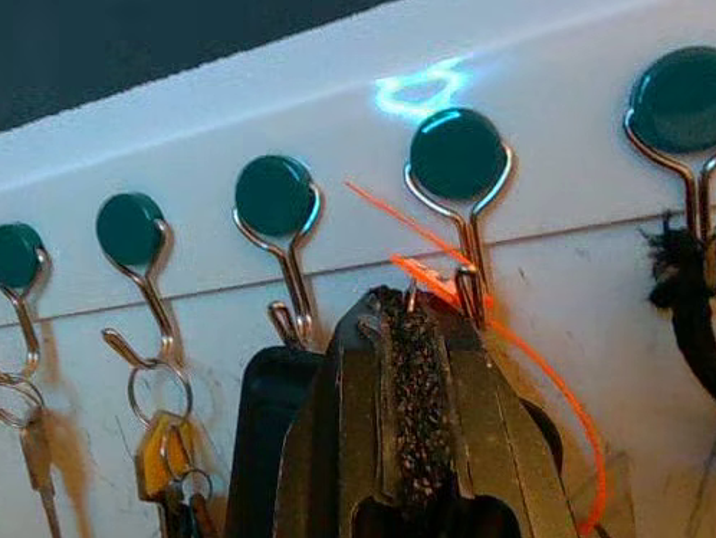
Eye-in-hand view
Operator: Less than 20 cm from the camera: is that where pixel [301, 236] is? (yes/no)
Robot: Yes
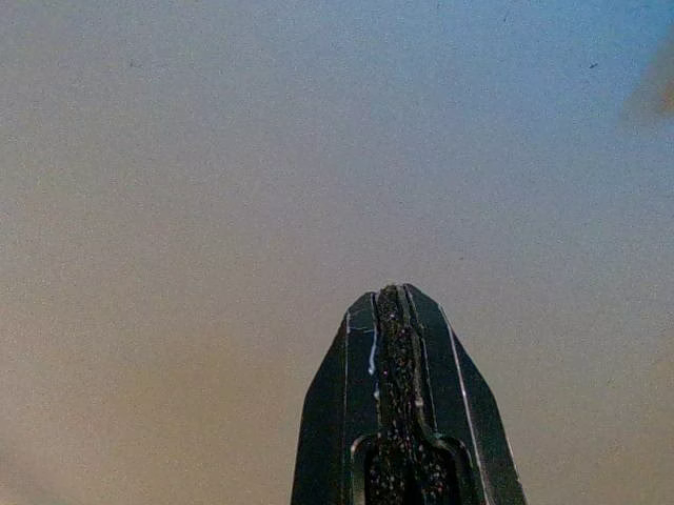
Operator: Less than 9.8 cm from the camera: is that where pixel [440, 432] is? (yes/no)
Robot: Yes
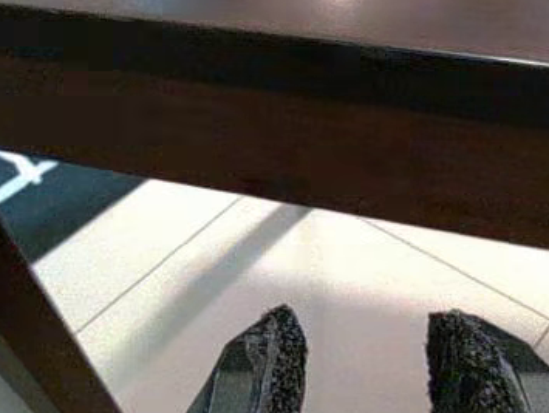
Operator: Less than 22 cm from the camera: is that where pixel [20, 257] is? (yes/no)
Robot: No
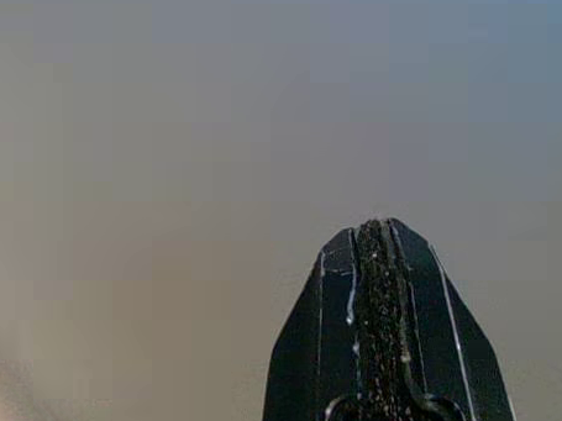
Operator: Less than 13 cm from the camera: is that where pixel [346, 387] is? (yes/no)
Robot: Yes
